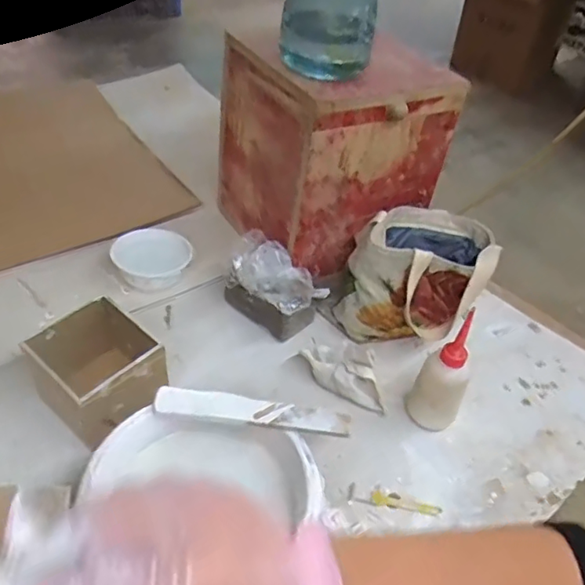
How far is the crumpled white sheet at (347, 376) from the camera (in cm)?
74.8
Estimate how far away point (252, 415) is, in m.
0.59
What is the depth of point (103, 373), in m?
0.62
